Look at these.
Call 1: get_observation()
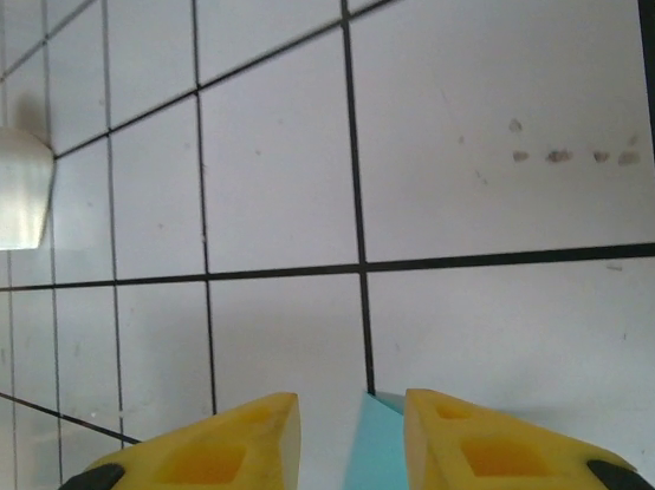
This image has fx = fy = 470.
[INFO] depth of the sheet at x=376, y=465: 18 centimetres
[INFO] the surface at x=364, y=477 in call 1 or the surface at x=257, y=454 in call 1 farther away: the surface at x=364, y=477 in call 1
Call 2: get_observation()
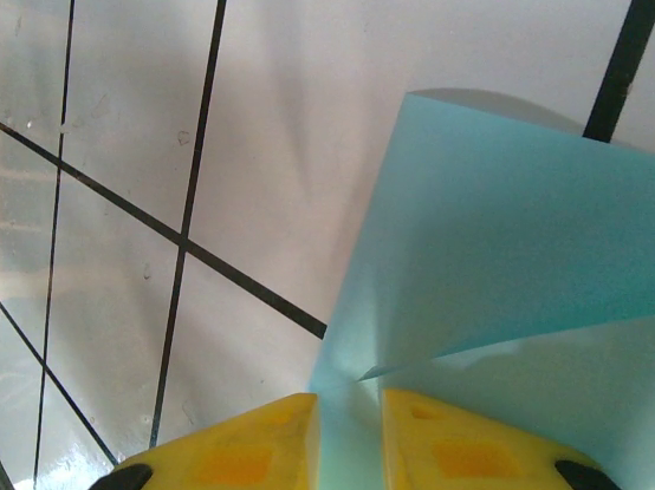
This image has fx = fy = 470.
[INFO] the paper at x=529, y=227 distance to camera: 7 centimetres
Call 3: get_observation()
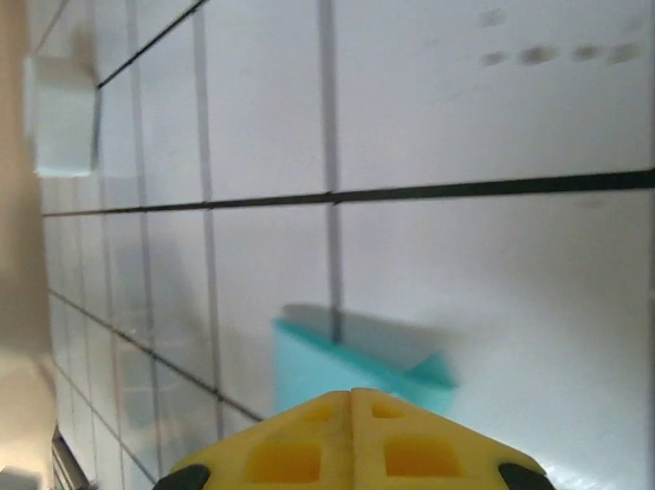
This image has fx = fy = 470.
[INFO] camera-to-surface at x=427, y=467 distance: 7 centimetres
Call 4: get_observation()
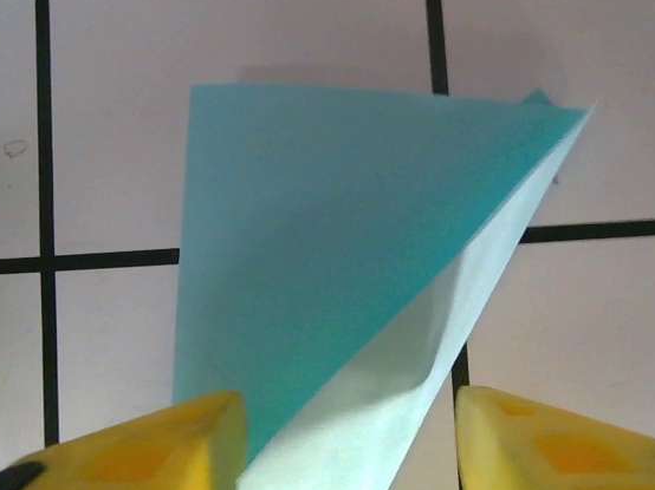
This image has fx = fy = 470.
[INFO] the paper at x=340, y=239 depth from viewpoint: 11 centimetres
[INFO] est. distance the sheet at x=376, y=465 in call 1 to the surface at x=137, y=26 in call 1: 28 centimetres
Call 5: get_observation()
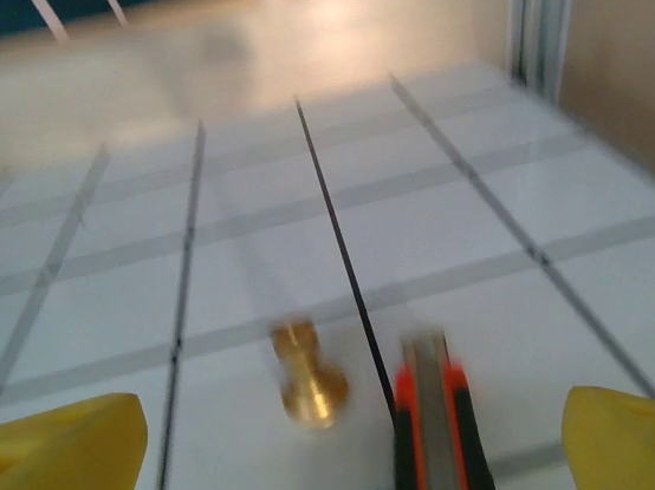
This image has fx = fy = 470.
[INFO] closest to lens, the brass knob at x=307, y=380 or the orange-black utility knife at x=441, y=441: the orange-black utility knife
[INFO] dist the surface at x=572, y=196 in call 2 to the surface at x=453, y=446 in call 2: 4 centimetres
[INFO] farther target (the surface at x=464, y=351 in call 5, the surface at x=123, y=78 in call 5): the surface at x=123, y=78 in call 5
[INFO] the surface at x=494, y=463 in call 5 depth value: 17 centimetres
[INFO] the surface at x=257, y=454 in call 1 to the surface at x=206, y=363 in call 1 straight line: 19 centimetres
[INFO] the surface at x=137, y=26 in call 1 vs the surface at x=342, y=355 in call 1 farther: the surface at x=137, y=26 in call 1
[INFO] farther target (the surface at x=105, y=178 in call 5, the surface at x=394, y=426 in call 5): the surface at x=105, y=178 in call 5
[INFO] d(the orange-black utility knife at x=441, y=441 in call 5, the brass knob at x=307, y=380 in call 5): 6 centimetres
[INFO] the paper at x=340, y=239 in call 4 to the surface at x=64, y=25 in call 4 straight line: 9 centimetres
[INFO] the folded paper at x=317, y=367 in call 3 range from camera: 17 centimetres
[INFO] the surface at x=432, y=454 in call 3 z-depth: 7 centimetres
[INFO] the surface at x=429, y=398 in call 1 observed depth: 8 centimetres
